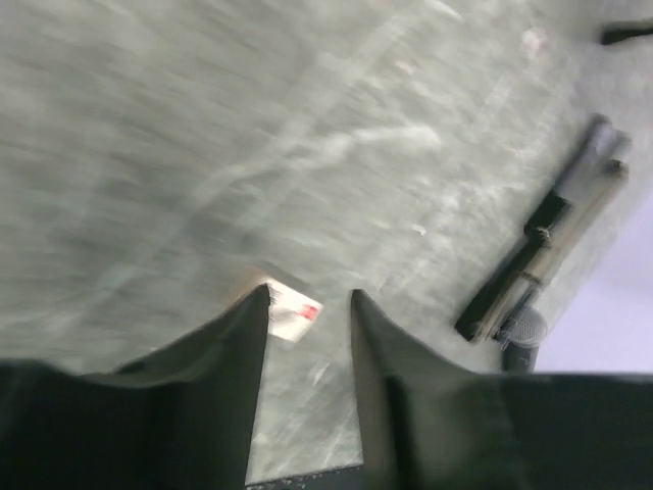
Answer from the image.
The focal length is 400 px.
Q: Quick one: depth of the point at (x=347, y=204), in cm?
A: Roughly 25.0 cm.
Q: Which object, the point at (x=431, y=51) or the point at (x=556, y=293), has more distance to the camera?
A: the point at (x=556, y=293)
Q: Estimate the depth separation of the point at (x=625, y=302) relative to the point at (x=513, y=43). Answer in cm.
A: 45.0 cm.
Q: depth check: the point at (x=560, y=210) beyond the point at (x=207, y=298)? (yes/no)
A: yes
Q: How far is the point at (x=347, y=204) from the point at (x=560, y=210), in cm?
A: Looks like 29.8 cm.
